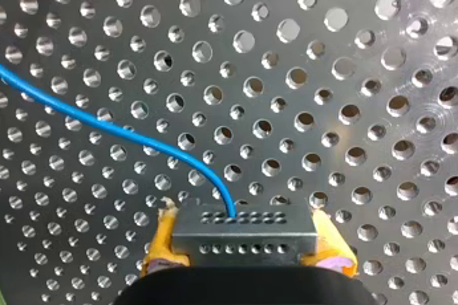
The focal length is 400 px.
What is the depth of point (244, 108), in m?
0.19
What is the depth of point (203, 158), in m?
0.20
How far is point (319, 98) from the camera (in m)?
0.18
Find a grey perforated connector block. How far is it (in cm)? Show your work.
Position in the image: (263, 238)
Edge pixels: (173, 236), (316, 234)
Size in pixels = √((316 − 173)² + (236 − 234)²) = 143 px
Real size ≈ 4.0 cm
Distance = focal length × real size / size in pixels = 400 × 4.0 / 143 = 11.2 cm
